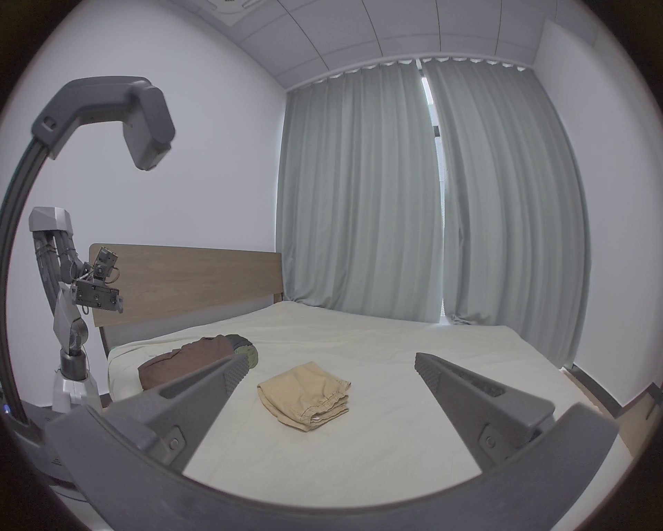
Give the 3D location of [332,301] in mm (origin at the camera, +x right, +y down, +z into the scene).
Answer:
(15, 305, 1551)

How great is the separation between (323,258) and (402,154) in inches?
43.60

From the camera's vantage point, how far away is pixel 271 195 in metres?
1.670

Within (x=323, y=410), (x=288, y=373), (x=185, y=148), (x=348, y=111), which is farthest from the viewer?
(x=348, y=111)

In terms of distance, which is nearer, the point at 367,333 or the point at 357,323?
the point at 367,333

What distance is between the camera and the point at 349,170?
1.443 m

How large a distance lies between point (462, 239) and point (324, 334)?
3.799 ft

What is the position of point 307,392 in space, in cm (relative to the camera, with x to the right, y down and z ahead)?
(-7.3, 39.3, 48.5)

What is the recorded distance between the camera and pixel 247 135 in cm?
130.4

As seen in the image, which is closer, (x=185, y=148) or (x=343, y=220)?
(x=185, y=148)

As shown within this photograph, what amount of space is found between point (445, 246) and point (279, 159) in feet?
5.925

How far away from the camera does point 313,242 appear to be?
162.3cm

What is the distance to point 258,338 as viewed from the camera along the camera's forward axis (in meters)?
0.883

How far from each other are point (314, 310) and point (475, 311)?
127.9 centimetres

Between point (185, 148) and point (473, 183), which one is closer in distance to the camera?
point (185, 148)

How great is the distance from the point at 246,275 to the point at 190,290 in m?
0.472

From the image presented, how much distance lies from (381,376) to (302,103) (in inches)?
100.07

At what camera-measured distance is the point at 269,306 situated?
5.275 ft

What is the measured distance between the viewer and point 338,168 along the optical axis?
58.04 inches

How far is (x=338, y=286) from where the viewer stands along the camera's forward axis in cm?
155.1

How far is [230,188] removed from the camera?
1234 millimetres

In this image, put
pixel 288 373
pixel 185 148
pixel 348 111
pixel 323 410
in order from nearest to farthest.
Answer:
pixel 323 410
pixel 288 373
pixel 185 148
pixel 348 111

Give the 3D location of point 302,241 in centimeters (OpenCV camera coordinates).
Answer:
(-26.9, -23.6, 166.6)
